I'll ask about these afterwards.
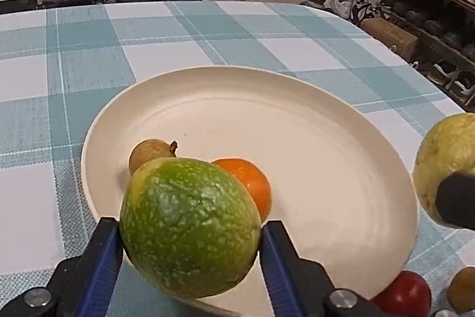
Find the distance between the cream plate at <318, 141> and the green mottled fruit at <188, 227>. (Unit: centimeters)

around 17.6 cm

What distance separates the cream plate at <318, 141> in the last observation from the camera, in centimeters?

around 25.1 cm

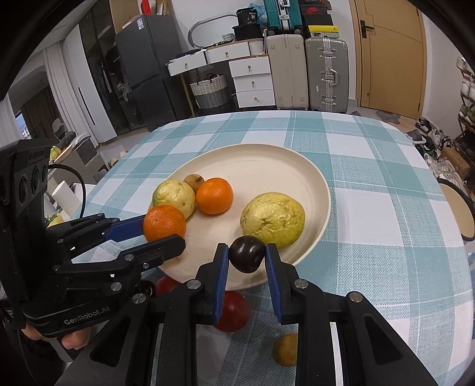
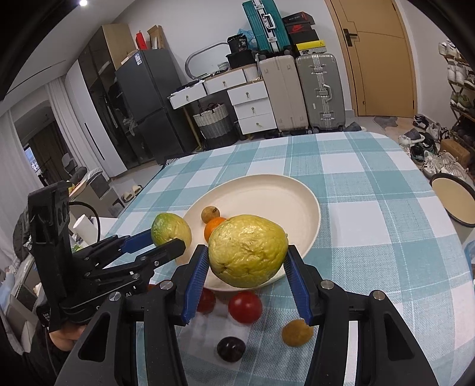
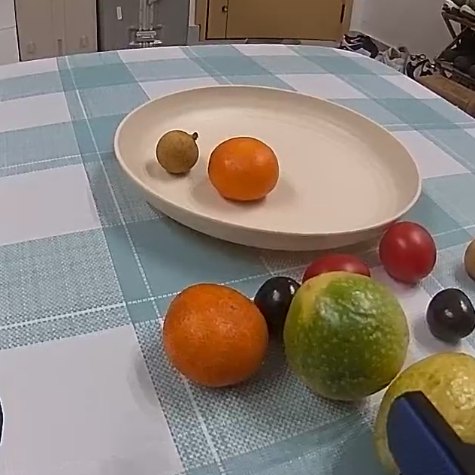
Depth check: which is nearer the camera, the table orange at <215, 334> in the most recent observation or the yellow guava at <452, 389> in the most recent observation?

the yellow guava

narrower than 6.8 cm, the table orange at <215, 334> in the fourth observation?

yes

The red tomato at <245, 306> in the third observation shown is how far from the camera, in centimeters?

around 14.0 cm

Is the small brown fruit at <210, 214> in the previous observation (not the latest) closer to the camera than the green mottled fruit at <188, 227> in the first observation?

no

